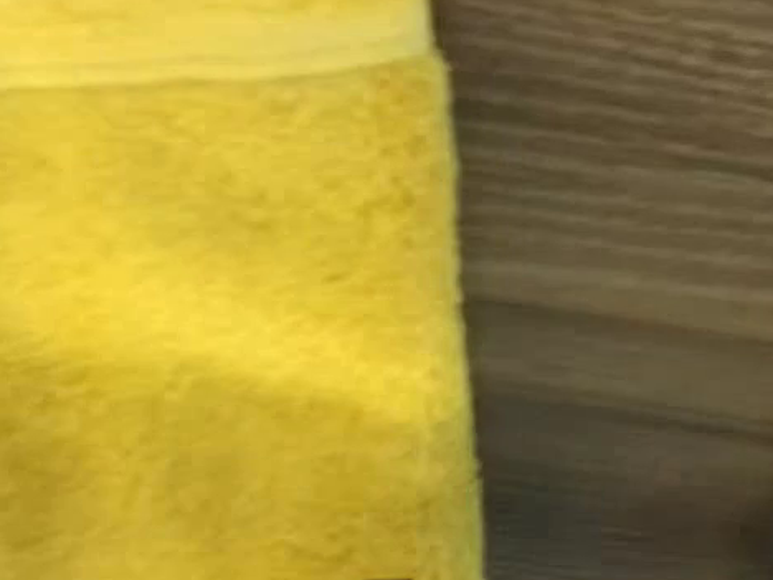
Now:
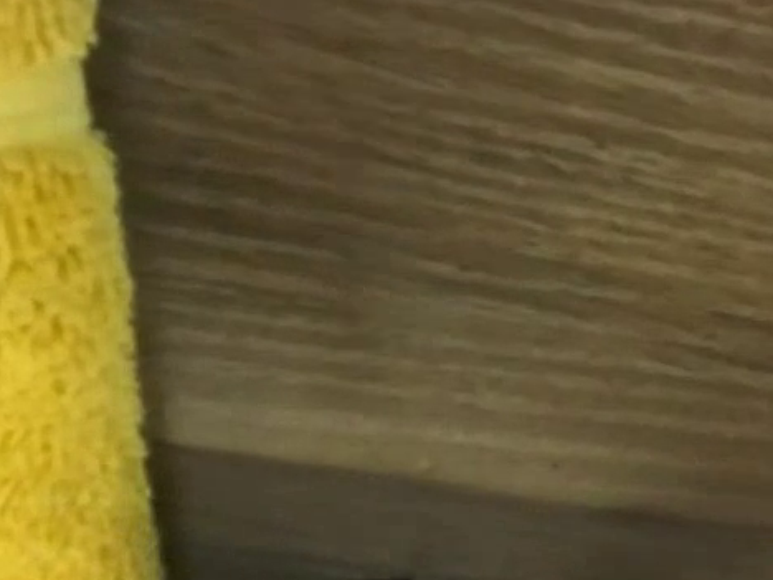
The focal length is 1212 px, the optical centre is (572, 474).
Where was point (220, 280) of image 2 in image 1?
[516, 163]
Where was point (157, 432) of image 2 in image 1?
[467, 283]
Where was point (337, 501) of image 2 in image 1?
[600, 343]
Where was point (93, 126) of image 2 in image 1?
[434, 45]
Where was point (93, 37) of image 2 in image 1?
out of view
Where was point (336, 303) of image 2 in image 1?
[603, 179]
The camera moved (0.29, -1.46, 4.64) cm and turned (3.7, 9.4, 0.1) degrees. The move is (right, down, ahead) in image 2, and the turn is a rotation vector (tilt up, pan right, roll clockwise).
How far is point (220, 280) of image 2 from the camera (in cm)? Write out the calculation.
Same point in image 1: (516, 163)
Lens distortion: small
Without the rotation = (516, 163) rotated by (-3.7, -9.4, -0.1) degrees = (315, 240)
Shift in x = 315 - 220 = 95 px
Pixels from centre = 315 - 572 = -257 px
Depth = (focal length * move right - pixels from centre * move ahead) / shift = (1212 * 0.29 - (-257) * 4.64) / 95 = (351.48 - (-1192.48)) / 95 = 1543.96 / 95 = 16.3 cm
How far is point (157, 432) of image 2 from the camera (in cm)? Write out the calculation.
Same point in image 1: (467, 283)
Lens distortion: small
Without the rotation = (467, 283) rotated by (-3.7, -9.4, -0.1) degrees = (263, 359)
Shift in x = 263 - 157 = 106 px
Pixels from centre = 263 - 572 = -309 px
Depth = (focal length * move right - pixels from centre * move ahead) / shift = (1212 * 0.29 - (-309) * 4.64) / 106 = (351.48 - (-1433.76)) / 106 = 1785.24 / 106 = 16.8 cm
